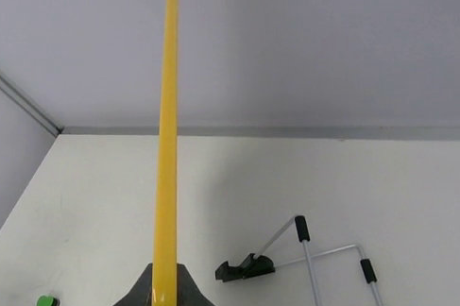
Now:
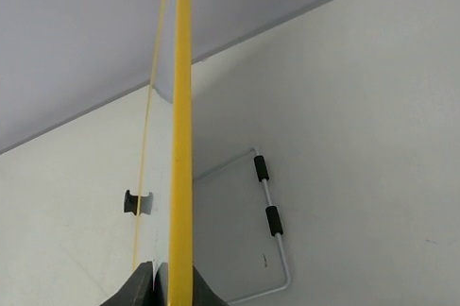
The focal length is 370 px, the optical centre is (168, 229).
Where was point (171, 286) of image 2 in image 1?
moved
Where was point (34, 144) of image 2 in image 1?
[126, 140]
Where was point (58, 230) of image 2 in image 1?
[145, 248]
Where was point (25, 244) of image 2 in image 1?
[106, 245]
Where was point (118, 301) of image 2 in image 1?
on the gripper
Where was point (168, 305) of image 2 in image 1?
moved
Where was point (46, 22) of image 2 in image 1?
[195, 51]
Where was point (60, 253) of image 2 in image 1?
hidden
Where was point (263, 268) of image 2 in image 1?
out of view
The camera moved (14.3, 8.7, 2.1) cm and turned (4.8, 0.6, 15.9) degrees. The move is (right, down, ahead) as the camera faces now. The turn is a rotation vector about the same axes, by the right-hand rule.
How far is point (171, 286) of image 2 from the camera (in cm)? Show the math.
Same point in image 1: it moved, so can't triangulate
Depth by eye ≈ 9.7 cm
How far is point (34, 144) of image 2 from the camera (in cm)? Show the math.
Same point in image 1: (126, 140)
Lens distortion: small
With the camera's turn undone = (126, 140) rotated by (-4.8, -0.6, -15.9) degrees = (105, 187)
Shift in x = 105 − 34 = 71 px
Pixels from centre = 105 − 168 = -63 px
Depth = (focal length × move right − pixels from centre × move ahead) ÷ shift = (370 × 14.3 − (-63) × 2.1) ÷ 71 = (5291 − (-132.3)) ÷ 71 = 5423.3 ÷ 71 = 76.4 cm
